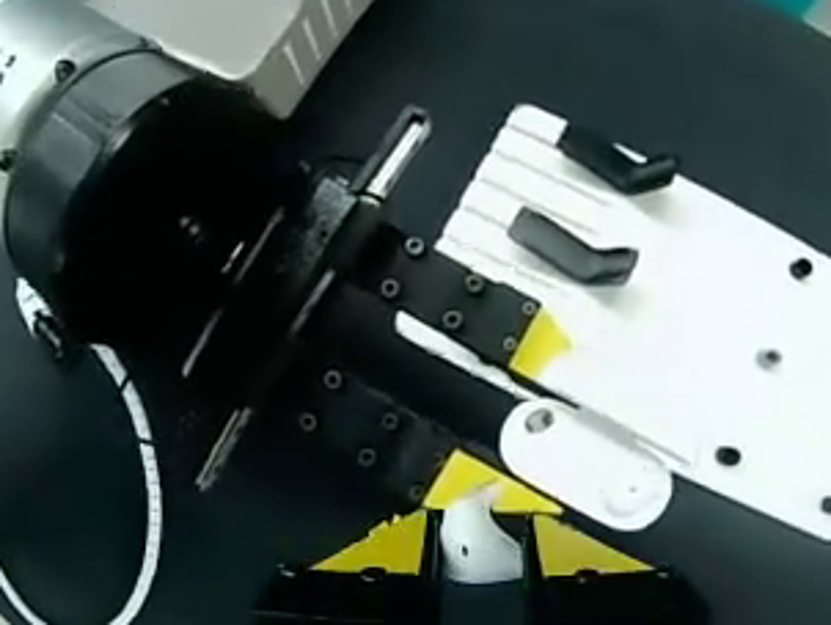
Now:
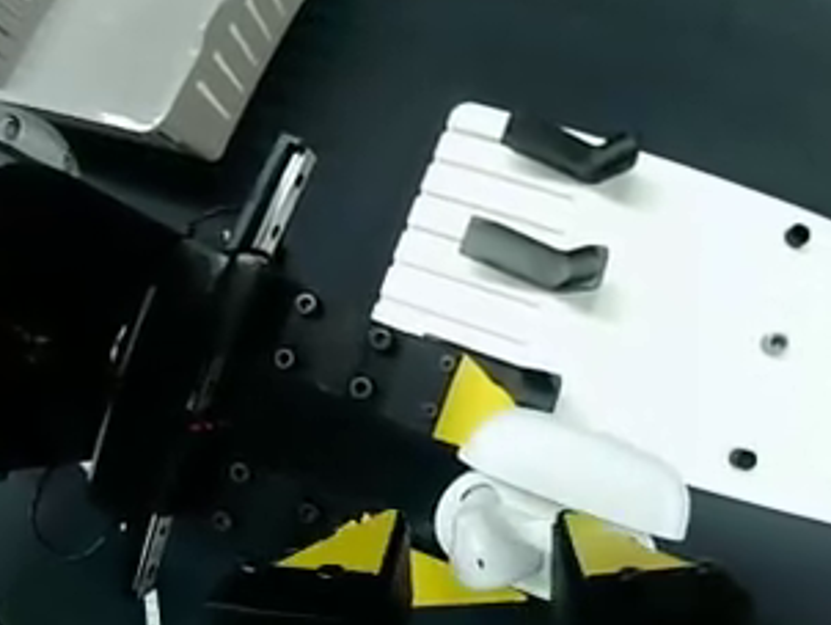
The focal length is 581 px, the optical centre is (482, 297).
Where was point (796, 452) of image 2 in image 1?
[776, 457]
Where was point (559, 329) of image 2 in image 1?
[585, 316]
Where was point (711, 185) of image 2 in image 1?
[733, 213]
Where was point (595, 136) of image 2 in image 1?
[639, 154]
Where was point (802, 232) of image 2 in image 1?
[805, 266]
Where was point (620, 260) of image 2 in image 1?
[646, 264]
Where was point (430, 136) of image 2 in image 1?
[490, 129]
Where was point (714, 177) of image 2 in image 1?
[736, 206]
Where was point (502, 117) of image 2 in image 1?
[558, 123]
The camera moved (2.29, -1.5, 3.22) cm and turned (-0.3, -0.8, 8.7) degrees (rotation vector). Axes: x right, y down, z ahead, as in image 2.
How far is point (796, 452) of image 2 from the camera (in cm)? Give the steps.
Same point in image 1: (776, 457)
Lens distortion: too large to triangulate
Depth by eye ≈ 26.0 cm
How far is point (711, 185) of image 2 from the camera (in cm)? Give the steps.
Same point in image 1: (733, 213)
Lens distortion: too large to triangulate
Depth by eye ≈ 29.1 cm
